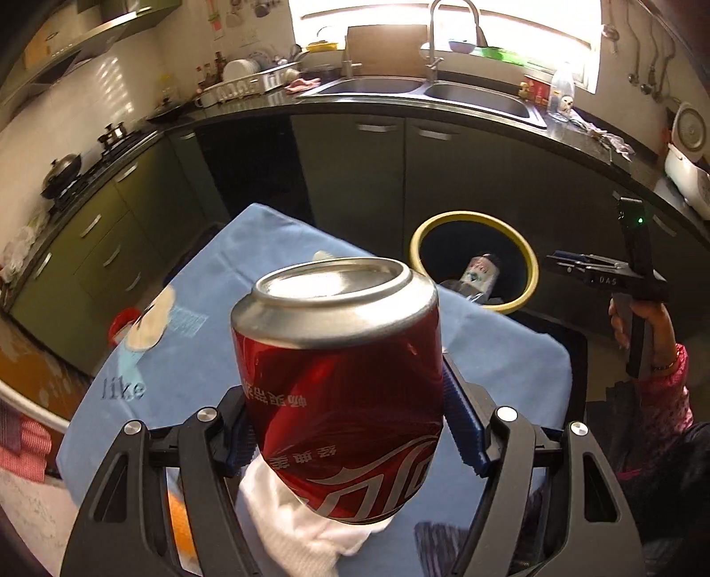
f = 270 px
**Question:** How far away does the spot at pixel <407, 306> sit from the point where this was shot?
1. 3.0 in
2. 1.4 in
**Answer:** 1

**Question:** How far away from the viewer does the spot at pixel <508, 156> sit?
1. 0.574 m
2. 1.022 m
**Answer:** 1

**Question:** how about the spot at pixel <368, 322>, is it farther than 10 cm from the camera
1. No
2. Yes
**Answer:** 1

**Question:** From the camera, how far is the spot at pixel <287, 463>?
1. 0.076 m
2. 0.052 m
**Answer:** 1

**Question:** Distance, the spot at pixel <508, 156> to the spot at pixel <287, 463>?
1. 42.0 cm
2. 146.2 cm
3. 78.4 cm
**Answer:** 3

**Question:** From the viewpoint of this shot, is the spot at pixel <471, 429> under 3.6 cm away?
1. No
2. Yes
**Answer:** 1

